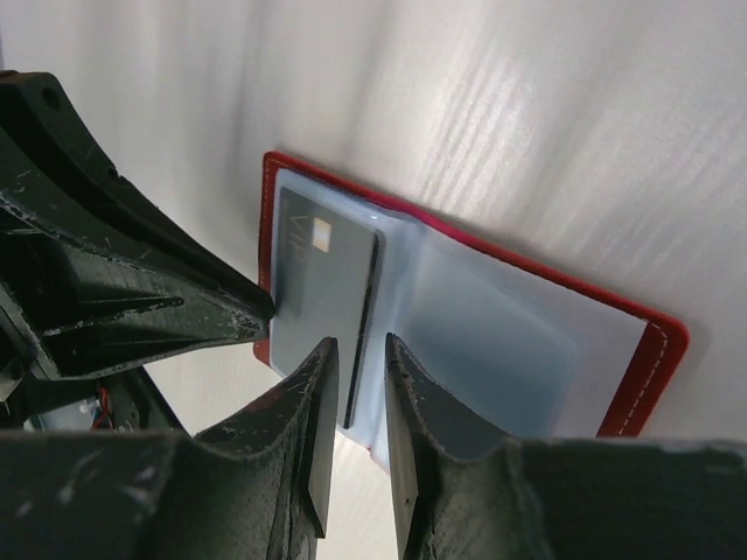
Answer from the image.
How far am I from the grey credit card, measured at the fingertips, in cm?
3.9
